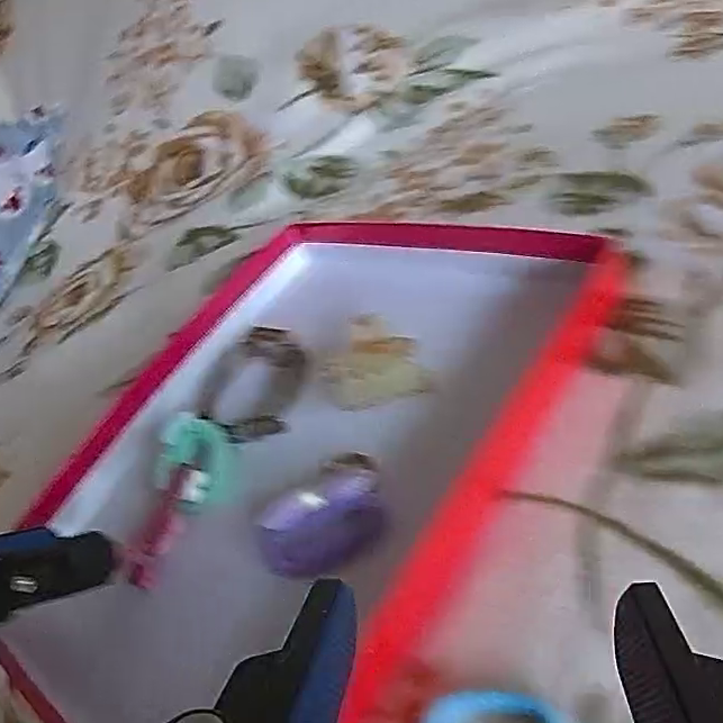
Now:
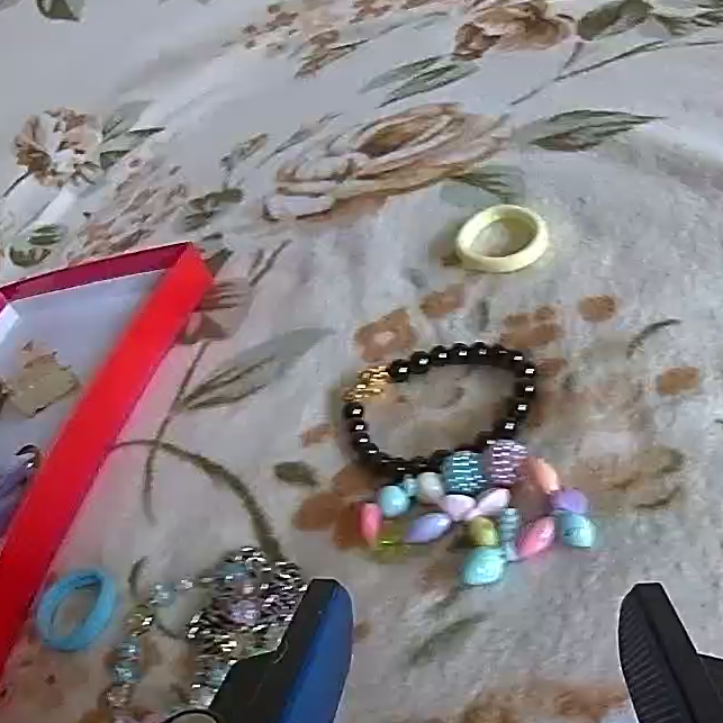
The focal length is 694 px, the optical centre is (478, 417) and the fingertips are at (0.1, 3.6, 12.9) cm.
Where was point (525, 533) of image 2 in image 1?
out of view
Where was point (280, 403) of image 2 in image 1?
out of view
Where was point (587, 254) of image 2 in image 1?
out of view
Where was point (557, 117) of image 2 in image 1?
out of view
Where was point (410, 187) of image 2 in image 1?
out of view
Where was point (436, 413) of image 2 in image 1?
out of view
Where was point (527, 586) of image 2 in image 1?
out of view
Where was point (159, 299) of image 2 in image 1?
[572, 305]
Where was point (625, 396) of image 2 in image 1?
out of view
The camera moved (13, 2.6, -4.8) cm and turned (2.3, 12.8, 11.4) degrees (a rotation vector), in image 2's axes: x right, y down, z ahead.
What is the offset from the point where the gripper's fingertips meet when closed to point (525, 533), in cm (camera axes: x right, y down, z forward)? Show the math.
Match in image 1: out of view, so can't triangulate
Depth by eye ≈ 17.6 cm
Right of the camera = (x − centre x) × depth / focal length = (525 − 478) × 17.6 / 694 = 1.2 cm
Down from the camera = (y − centre y) × depth / focal length = (533 − 417) × 17.6 / 694 = 2.9 cm
From the fingertips = (right, down, depth) − fingertips = (1.2, 2.9, 17.6) − (0.1, 3.6, 12.9) = (1.1, -0.7, 4.7) cm
Is that point where the fingertips would close? no
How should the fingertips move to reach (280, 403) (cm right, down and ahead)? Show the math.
Match in image 1: out of view, so can't triangulate
Depth by eye ≈ 25.9 cm
Right of the camera ≈ -7.6 cm
Down from the camera ≈ -0.6 cm
From the fingertips = (right, down, depth) − fingertips = (-7.6, -0.6, 25.9) − (0.1, 3.6, 12.9) = (-7.7, -4.2, 13.0) cm
Is that point where the fingertips would close? no
